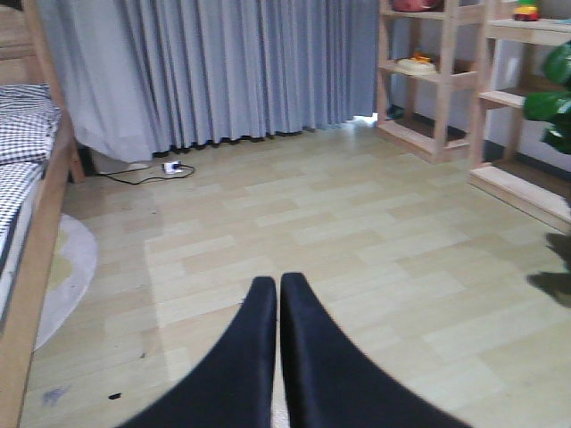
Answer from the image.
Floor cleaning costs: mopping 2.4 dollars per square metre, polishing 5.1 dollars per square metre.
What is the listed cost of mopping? Mopping is listed at 2.4 dollars per square metre.
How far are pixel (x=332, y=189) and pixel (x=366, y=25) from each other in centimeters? 138 centimeters
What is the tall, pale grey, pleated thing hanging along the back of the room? It is a curtain.
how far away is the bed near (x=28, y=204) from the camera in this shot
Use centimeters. 135 centimeters
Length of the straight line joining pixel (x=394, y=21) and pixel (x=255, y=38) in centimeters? 92 centimeters
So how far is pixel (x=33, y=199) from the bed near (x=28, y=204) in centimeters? 7 centimeters
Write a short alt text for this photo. A room with a mostly bare, pale floor, grey curtains at the back, a wooden-framed bed on the left and wooden shelves on the right.
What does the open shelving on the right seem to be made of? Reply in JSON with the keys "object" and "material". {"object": "open shelving", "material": "wood"}
